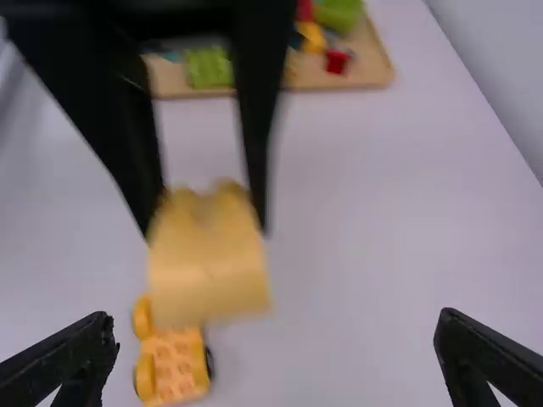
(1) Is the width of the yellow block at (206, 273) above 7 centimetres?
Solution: No.
